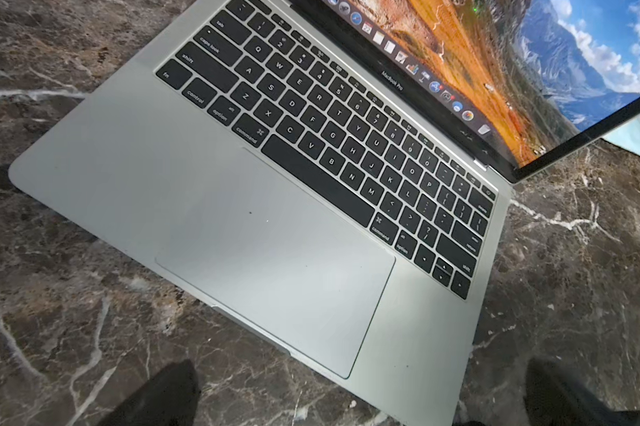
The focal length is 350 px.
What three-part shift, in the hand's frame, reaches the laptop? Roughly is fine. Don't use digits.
right six centimetres, up seven centimetres and forward twenty-two centimetres

